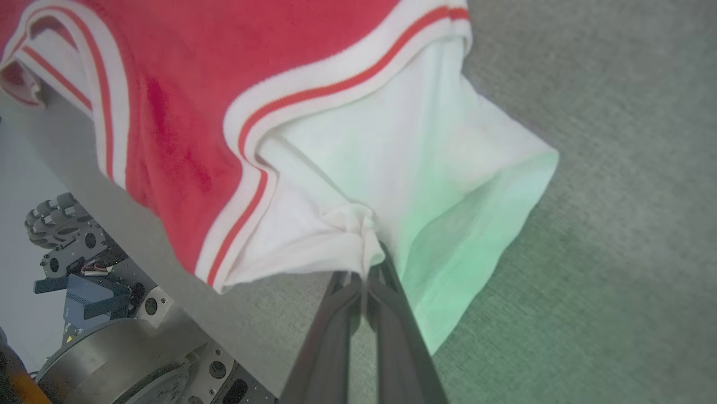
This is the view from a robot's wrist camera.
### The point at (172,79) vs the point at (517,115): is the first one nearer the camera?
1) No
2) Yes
1

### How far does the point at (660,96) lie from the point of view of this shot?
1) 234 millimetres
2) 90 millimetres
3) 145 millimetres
2

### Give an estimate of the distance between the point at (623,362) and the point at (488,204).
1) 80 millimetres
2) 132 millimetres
1

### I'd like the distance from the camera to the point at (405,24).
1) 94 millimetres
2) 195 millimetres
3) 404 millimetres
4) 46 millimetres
1

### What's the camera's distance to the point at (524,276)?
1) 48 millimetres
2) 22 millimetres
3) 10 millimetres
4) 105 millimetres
4

